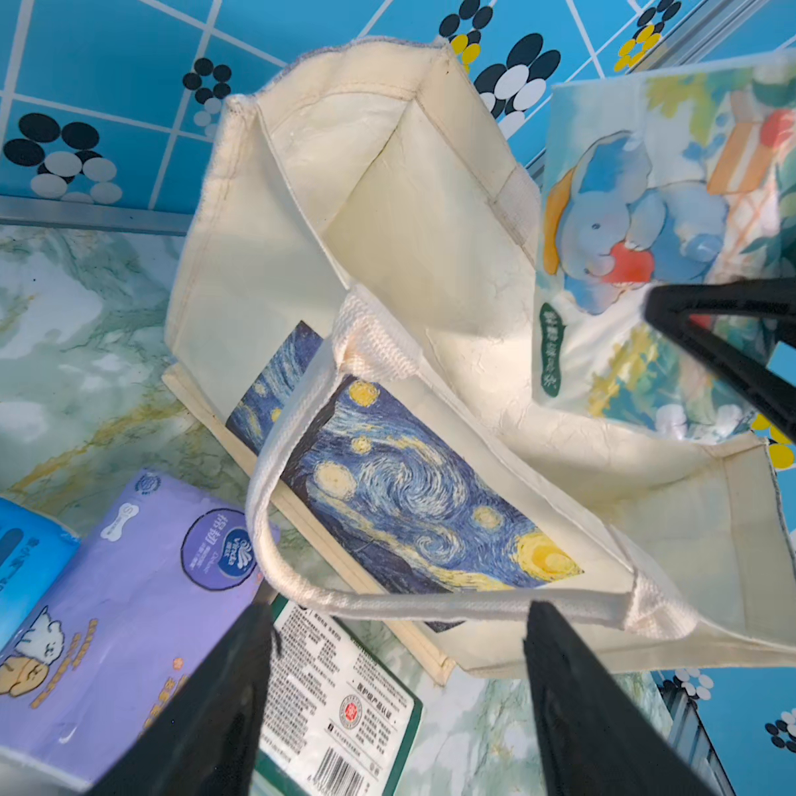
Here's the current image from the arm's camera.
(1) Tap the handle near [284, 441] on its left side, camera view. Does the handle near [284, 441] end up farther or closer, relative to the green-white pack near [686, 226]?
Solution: Closer
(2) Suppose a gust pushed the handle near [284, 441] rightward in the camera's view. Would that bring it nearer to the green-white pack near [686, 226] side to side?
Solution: Yes
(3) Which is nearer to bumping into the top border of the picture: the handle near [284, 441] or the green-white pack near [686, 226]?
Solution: The green-white pack
